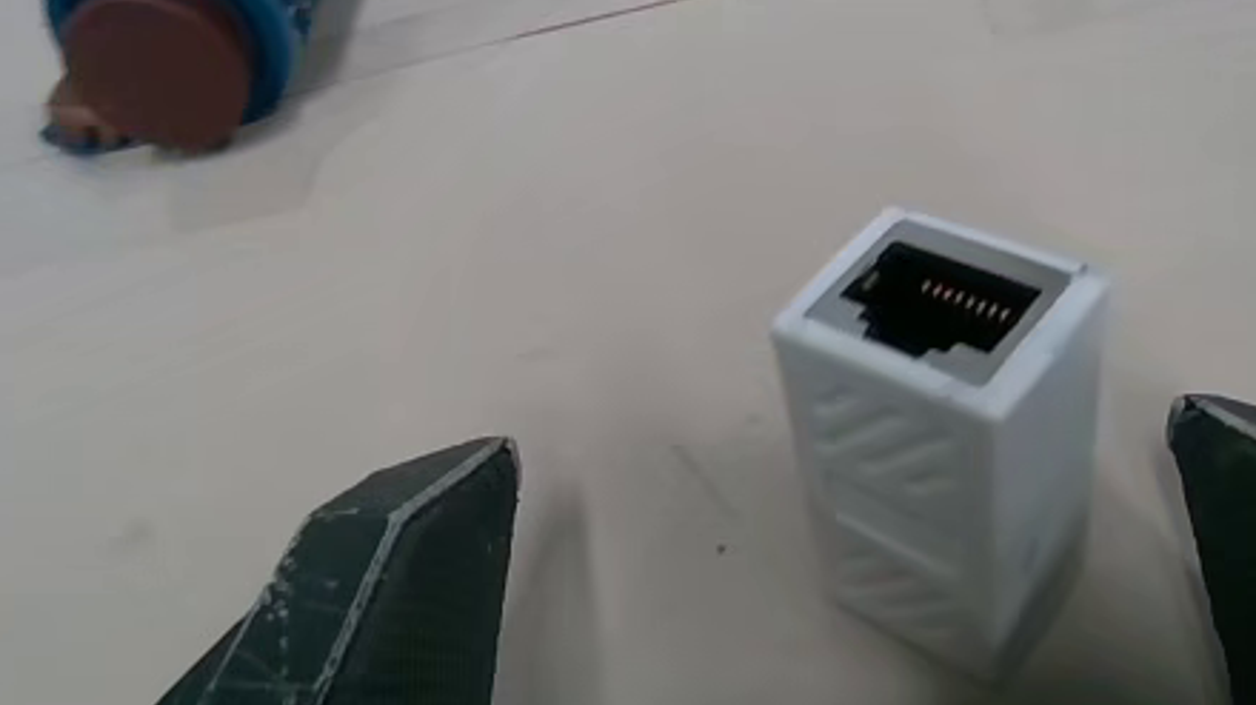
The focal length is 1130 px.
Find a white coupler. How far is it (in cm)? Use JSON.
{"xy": [946, 429], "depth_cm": 8.1}
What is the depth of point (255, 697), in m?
0.061
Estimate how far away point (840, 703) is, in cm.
9.8
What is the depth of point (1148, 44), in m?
0.159
